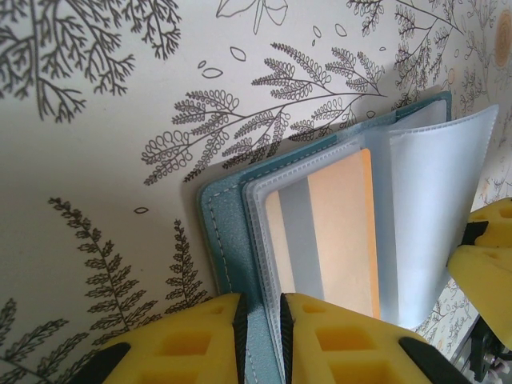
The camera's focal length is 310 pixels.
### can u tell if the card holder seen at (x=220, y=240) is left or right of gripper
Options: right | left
left

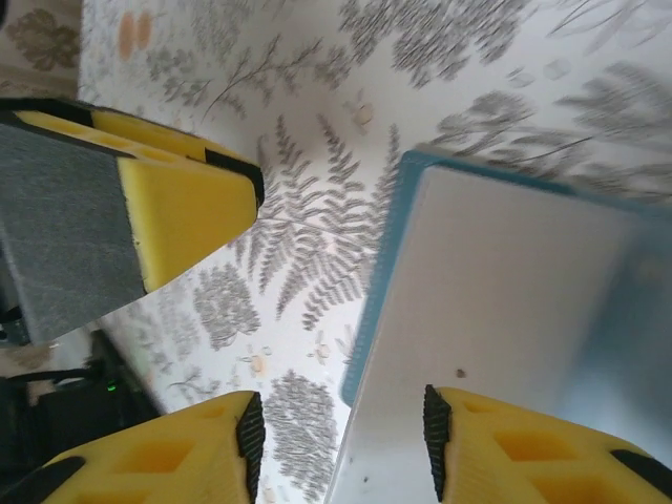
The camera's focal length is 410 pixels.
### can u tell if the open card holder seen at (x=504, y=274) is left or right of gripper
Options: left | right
right

